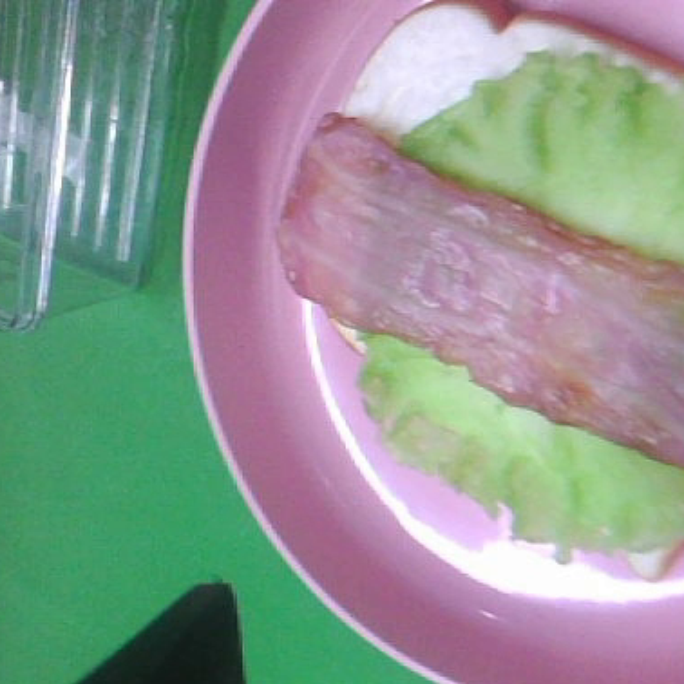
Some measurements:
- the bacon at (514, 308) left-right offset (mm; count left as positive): -13
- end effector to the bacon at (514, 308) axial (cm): 10.5
